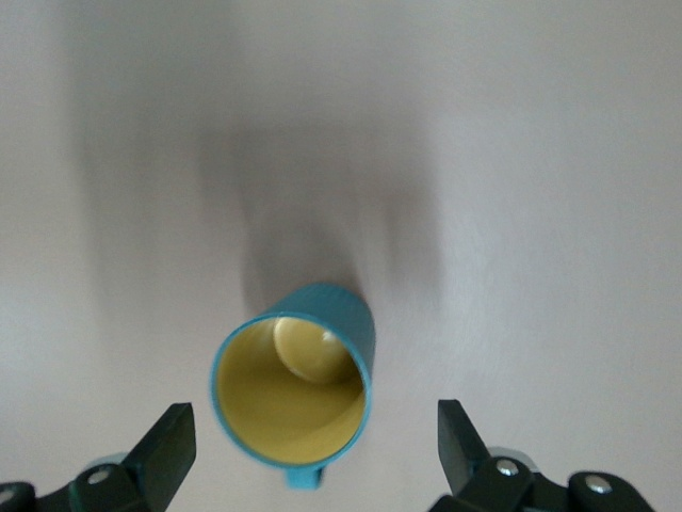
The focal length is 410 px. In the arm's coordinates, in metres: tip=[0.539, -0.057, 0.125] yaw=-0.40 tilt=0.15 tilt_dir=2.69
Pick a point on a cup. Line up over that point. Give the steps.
Cup: pixel (292, 372)
Where the gripper would land: (353, 322)
Offset right in the picture ≈ -0.040 m
Offset up in the picture ≈ -0.030 m
Picture right, in the arm's axes = (cos(yaw), sin(yaw)) = (cos(-0.40), sin(-0.40)) = (0.921, -0.389)
Picture up, in the arm's axes = (-sin(yaw), cos(yaw)) = (0.389, 0.921)
Move = offset right × picture right + offset up × picture up = -0.040 × (0.921, -0.389) + (-0.030) × (0.389, 0.921) = (-0.049, -0.012) m
New position = tip + move = (0.539, -0.057) + (-0.049, -0.012) = (0.490, -0.069) m
Distance to move = √((-0.049)² + (-0.012)²) = 0.050 m
Already lined up (within 0.02 m)? 0.050 ≥ 0.02, so no
